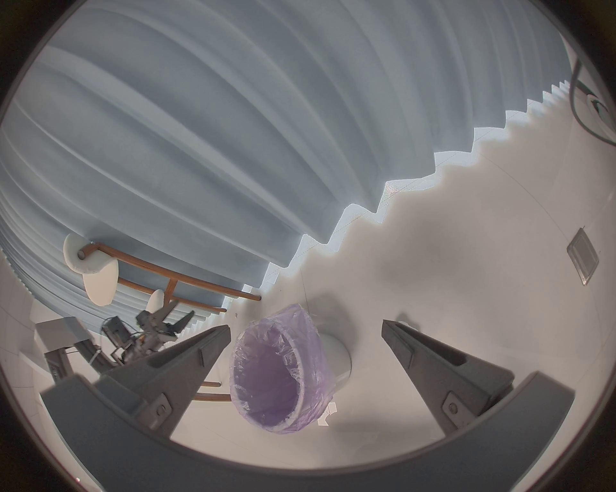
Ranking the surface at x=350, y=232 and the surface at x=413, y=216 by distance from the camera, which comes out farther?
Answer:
the surface at x=350, y=232
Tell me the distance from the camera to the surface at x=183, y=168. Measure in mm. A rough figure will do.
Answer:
around 350 mm
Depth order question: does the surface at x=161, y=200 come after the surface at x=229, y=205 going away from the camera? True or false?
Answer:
false
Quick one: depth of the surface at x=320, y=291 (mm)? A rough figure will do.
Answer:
around 567 mm
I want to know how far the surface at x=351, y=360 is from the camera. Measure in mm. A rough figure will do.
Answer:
around 398 mm
